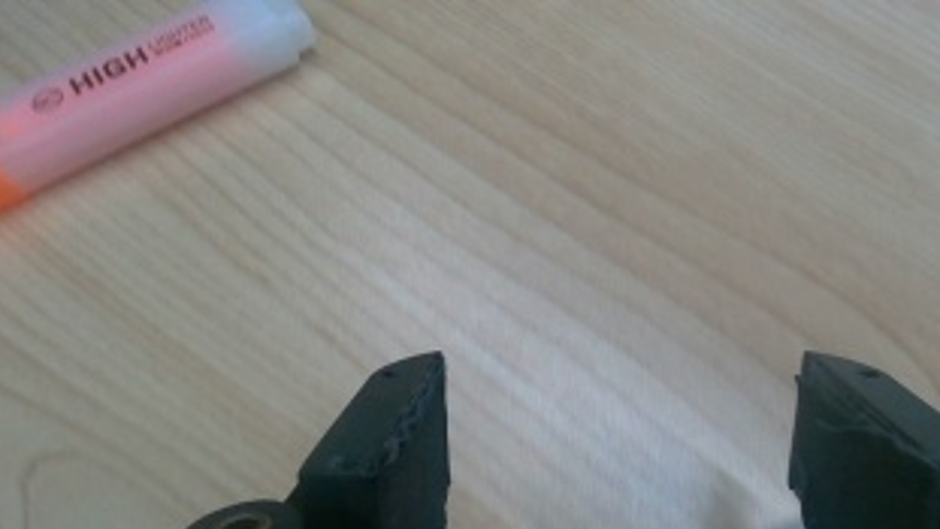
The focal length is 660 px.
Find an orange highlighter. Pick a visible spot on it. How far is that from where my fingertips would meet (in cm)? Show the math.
Where the fingertips would meet: pixel (616, 400), depth: about 11.2 cm
Orange highlighter: pixel (7, 146), depth: about 15.0 cm
Forward = object depth - fingertip depth = 15.0 - 11.2 = 3.8 cm
Right of the fingertips: about -13.7 cm
Down from the fingertips: about -5.6 cm
Total distance = sqrt(forward^2 + right^2 + down^2) = sqrt(3.8^2 + (-13.7)^2 + (-5.6)^2) = 15.3 cm
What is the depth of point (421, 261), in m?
0.151
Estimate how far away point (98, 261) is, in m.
0.151
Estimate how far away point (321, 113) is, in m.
0.170
